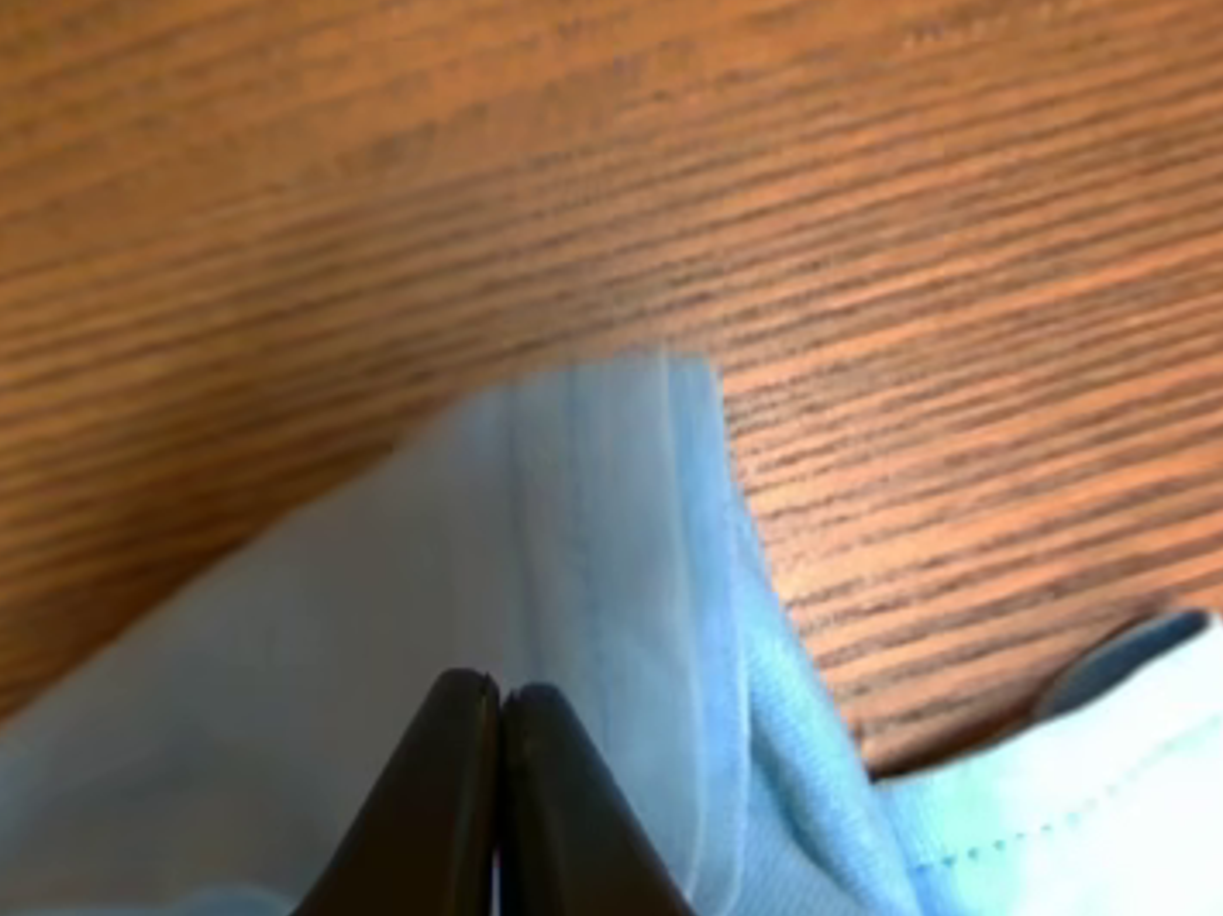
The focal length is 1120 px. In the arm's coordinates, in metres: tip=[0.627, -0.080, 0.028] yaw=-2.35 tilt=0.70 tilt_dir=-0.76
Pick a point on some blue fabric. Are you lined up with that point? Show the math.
Blue fabric: pixel (539, 552)
Going straight down, the gripper lands at: (503, 703)
Error right in the image ≈ 0.004 m
Error up in the image ≈ 0.016 m
Image right, in the arm's axes = (cos(yaw), sin(yaw)) = (cos(-2.35), sin(-2.35)) = (-0.703, -0.711)
Image up, in the arm's axes = (-sin(yaw), cos(yaw)) = (0.711, -0.703)
Move = error right × image right + error up × image up = 0.004 × (-0.703, -0.711) + 0.016 × (0.711, -0.703) = (0.009, -0.014) m
Goal = tip + move = (0.627, -0.080) + (0.009, -0.014) = (0.636, -0.094) m
Length of the move = √(0.009² + (-0.014)²) = 0.017 m
Lined up (within 0.02 m)? 0.017 < 0.02, so yes
